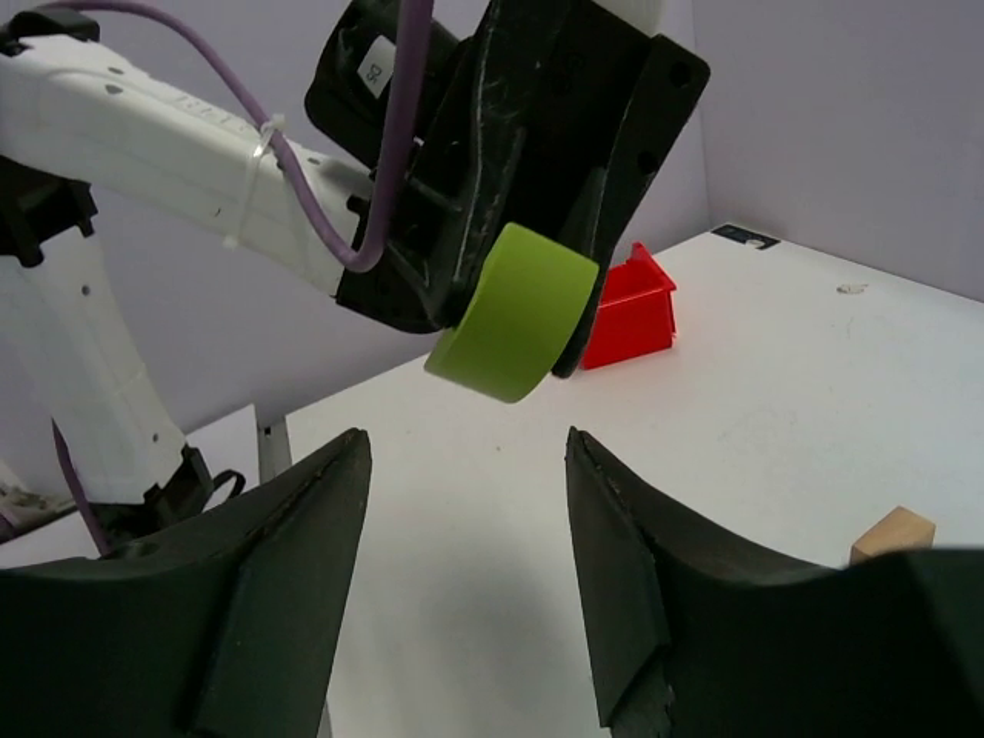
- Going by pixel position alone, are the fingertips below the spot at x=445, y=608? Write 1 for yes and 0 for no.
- 0
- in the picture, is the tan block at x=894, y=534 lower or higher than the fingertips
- lower
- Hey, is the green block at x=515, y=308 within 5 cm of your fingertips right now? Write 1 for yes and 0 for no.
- 1
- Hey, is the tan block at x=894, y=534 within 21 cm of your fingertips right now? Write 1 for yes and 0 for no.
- 0
